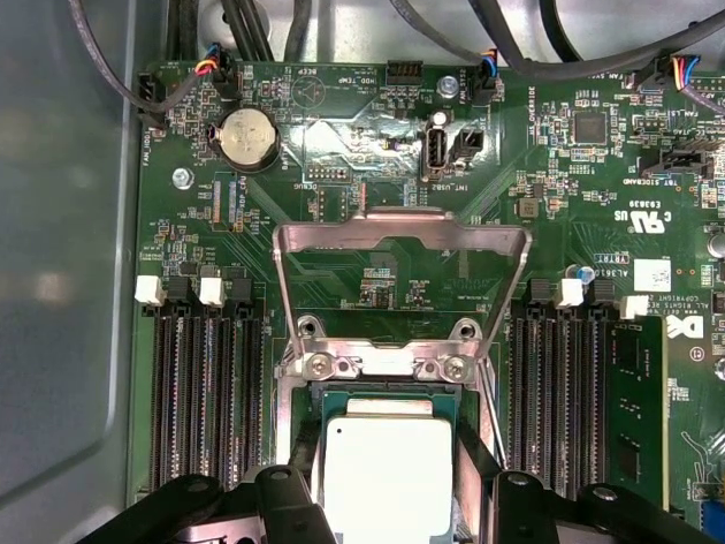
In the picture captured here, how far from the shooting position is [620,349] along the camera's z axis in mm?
151

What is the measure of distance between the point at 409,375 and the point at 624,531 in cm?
7.8

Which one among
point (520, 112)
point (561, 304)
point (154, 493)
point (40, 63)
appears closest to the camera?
point (154, 493)

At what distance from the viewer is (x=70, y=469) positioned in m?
0.132

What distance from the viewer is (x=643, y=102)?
0.166 m

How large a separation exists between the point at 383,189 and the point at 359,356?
60 mm

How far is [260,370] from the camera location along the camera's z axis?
6.24 inches

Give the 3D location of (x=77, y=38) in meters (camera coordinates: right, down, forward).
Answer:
(-0.084, -0.069, 0.133)

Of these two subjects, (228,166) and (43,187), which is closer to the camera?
(43,187)

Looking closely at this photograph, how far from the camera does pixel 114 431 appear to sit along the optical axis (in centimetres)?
15.2

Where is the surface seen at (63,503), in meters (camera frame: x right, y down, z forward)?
(-0.086, 0.066, 0.128)

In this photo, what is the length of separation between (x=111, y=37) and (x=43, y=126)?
0.160 ft

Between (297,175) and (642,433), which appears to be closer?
(642,433)

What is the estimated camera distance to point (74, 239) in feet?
0.438

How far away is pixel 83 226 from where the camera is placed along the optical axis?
13.8cm

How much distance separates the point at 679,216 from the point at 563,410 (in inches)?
3.23

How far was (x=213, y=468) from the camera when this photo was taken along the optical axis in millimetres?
157
